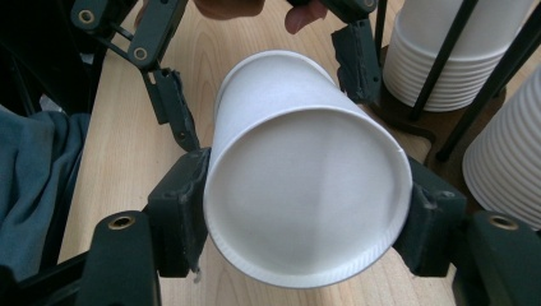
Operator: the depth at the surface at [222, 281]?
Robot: 18.1cm
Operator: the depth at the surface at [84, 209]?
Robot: 22.5cm
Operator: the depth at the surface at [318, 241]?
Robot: 7.8cm
